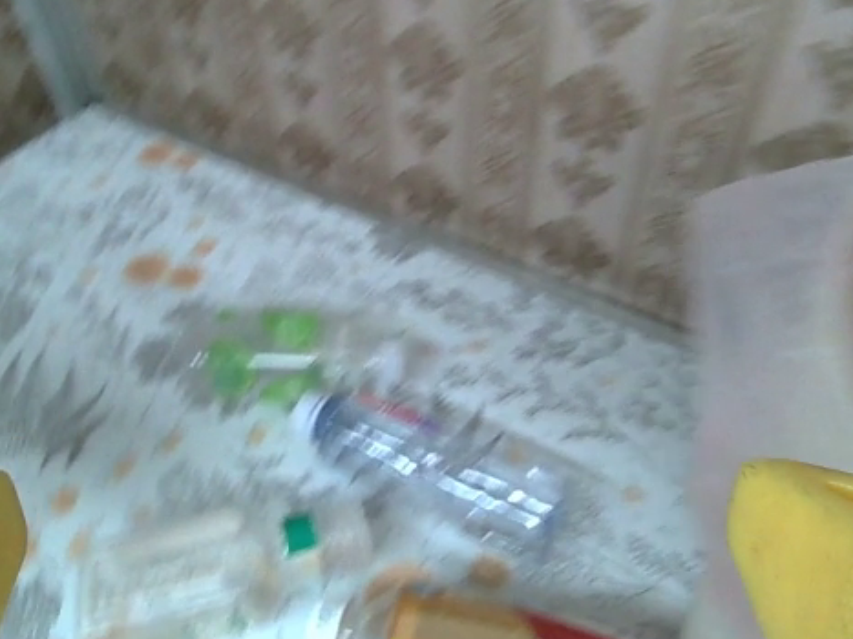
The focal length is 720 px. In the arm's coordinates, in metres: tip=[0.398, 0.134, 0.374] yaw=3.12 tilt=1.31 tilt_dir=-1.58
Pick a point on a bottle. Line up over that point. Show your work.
Bottle: pixel (473, 475)
Spot straight below the gripper: below the picture
Error right in the picture: about 0.050 m
Error up in the picture: about 0.194 m
Picture right, in the arm's axes = (cos(yaw), sin(yaw)) = (cos(3.12), sin(3.12)) = (-1.000, 0.022)
Picture up, in the arm's axes = (-sin(yaw), cos(yaw)) = (-0.022, -1.000)
Move = error right * picture right + error up * picture up = 0.050 * (-1.000, 0.022) + 0.194 * (-0.022, -1.000) = (-0.054, -0.193) m
New position = tip + move = (0.398, 0.134) + (-0.054, -0.193) = (0.344, -0.059) m
Distance to move = sqrt((-0.054)^2 + (-0.193)^2) = 0.200 m
Lined up before moving (within 0.02 m)? 0.200 >= 0.02, so no
